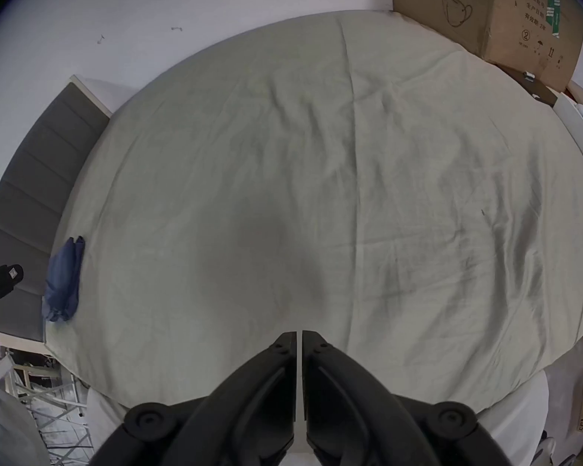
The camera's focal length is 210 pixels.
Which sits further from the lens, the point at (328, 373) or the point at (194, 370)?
the point at (194, 370)
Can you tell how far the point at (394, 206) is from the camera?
7.2 inches
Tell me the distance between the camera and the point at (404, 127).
8.5 inches
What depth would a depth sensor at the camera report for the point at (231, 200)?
9.3 inches
